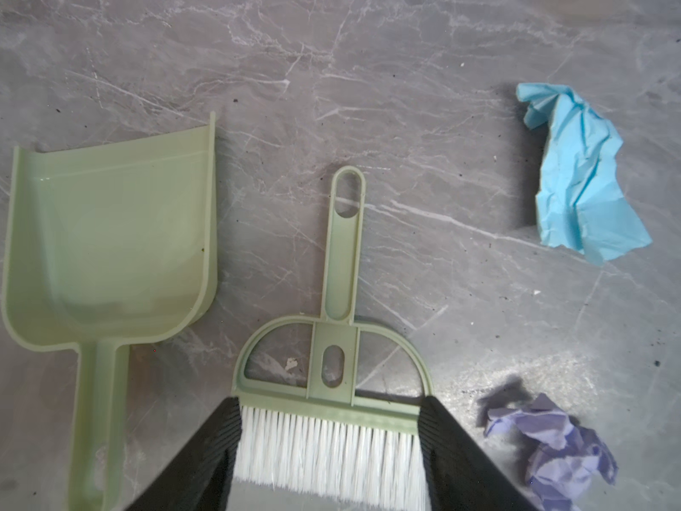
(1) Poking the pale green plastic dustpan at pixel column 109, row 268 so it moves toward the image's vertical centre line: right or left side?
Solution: Left
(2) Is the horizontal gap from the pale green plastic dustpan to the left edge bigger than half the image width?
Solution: No
